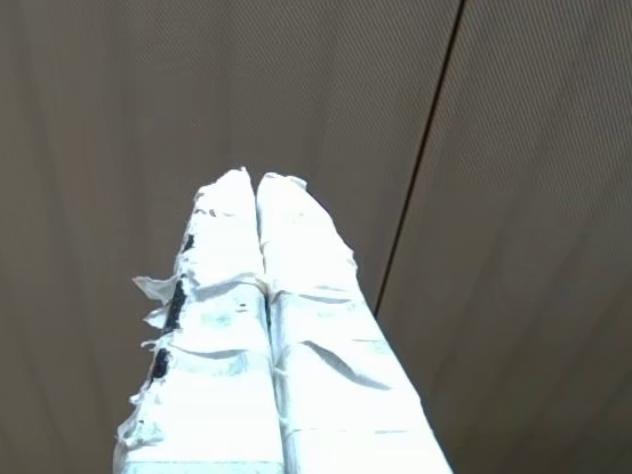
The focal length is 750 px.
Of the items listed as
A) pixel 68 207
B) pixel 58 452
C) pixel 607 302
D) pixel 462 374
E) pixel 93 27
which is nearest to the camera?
pixel 93 27

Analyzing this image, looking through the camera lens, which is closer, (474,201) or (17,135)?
(17,135)

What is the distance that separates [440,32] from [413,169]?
0.083 m

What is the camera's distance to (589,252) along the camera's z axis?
1.518ft

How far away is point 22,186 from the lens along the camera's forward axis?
1.246ft

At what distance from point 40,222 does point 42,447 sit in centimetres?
31.0

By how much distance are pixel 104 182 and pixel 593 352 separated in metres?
0.362

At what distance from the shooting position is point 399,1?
320 millimetres

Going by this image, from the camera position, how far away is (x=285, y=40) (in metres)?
0.328

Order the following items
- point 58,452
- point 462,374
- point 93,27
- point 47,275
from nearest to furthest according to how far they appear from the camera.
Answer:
point 93,27, point 47,275, point 462,374, point 58,452

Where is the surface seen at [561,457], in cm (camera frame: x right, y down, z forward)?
(21.0, 19.3, 68.9)

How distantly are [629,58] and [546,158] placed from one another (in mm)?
62

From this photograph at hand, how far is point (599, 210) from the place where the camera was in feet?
1.424

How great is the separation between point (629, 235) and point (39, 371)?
1.305ft

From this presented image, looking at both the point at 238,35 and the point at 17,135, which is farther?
the point at 17,135

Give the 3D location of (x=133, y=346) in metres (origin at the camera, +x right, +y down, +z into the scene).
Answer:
(-0.128, 0.077, 0.508)

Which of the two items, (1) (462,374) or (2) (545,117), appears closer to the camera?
(2) (545,117)

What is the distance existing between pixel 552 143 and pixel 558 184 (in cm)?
3.2

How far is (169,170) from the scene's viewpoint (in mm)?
381

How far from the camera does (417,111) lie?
36.6cm

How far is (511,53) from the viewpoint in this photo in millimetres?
346

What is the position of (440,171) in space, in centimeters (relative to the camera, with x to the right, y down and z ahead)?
(6.2, -3.3, 39.9)

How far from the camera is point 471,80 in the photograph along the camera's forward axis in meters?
0.356
